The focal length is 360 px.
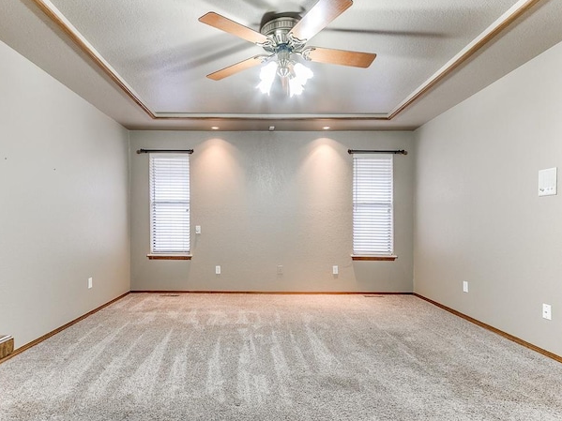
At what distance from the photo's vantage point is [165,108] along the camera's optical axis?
15.1 feet

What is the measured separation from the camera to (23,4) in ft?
7.36

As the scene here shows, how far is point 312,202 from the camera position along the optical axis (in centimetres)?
562

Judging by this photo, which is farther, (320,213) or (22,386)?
(320,213)

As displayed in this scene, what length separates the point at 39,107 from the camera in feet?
11.0

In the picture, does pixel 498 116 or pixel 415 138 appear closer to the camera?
pixel 498 116

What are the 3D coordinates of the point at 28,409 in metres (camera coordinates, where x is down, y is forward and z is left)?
(1.15, 2.10, 1.46)

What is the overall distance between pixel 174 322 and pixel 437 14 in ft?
12.2

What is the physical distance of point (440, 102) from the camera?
432 cm

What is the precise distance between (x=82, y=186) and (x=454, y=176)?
14.6 ft

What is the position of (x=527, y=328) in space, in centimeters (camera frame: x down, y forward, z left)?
(103, 323, -216)

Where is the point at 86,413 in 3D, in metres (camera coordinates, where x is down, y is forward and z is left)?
(1.15, 2.06, 1.10)

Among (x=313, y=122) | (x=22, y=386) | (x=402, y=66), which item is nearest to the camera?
(x=22, y=386)

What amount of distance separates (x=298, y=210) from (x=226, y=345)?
280 centimetres

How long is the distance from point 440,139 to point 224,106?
2873 millimetres

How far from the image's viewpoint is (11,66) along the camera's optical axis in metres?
2.93

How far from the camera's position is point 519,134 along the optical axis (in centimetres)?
337

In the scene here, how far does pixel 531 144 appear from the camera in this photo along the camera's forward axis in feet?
10.6

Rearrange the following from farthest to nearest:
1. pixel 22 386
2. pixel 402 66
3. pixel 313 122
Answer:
pixel 313 122
pixel 402 66
pixel 22 386

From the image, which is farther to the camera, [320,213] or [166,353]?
[320,213]

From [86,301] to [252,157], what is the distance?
298 centimetres

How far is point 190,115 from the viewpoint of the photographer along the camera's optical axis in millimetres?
4883

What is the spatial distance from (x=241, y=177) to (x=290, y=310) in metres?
2.20
